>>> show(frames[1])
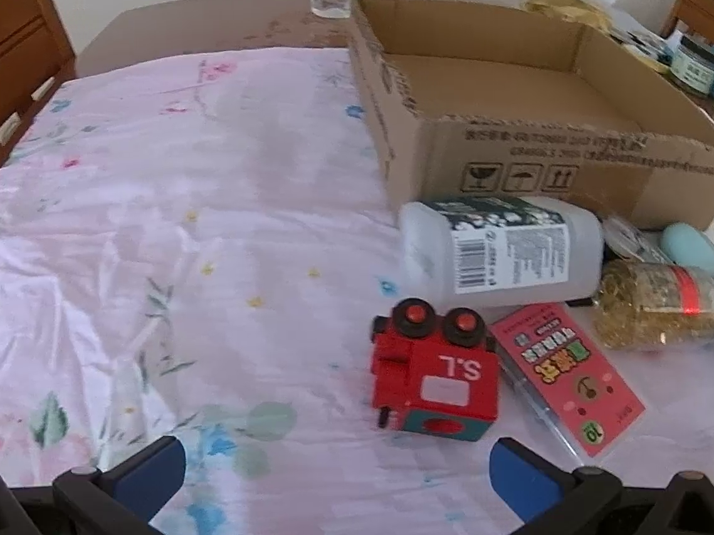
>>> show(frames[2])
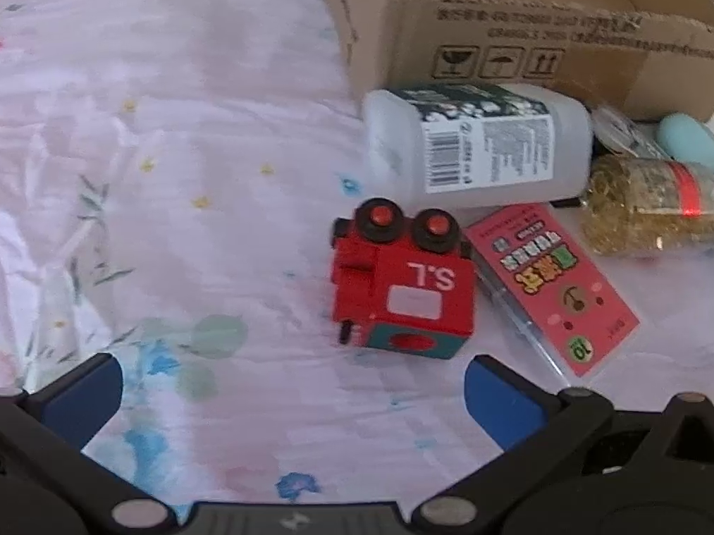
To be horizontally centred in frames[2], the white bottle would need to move left.
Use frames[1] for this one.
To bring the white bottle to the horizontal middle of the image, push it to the left.
